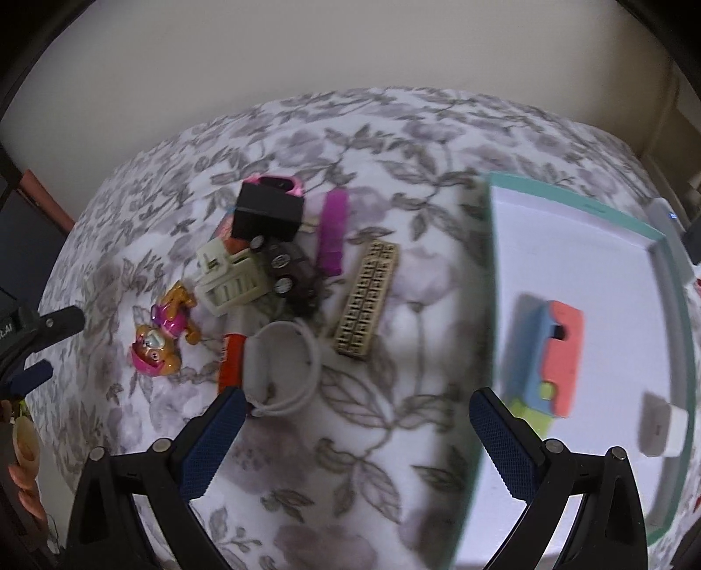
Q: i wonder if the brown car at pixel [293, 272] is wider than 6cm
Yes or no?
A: no
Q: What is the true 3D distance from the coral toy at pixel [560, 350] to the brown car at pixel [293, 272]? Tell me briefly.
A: 16.8cm
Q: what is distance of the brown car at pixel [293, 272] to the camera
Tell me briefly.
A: Estimated at 16.0cm.
